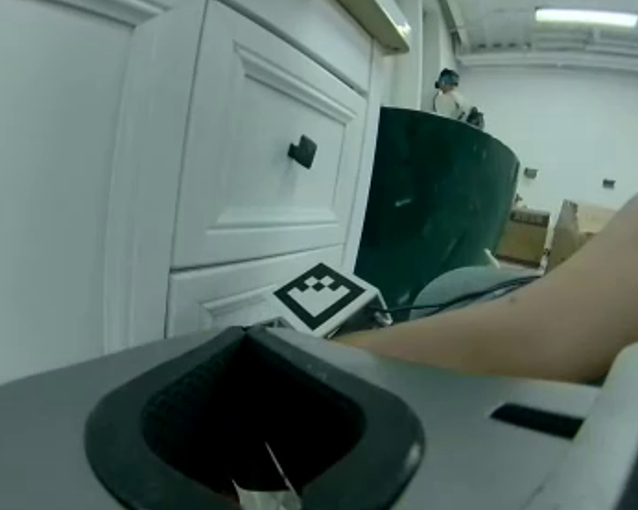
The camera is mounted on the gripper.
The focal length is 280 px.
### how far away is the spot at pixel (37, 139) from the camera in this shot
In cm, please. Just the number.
9.1

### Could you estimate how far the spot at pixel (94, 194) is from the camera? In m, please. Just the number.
0.130

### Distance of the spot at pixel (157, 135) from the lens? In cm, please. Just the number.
14.9

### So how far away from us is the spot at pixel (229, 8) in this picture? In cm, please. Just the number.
15.7

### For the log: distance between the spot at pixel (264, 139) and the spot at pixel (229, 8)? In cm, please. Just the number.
12.0

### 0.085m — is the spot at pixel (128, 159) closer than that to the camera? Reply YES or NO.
NO

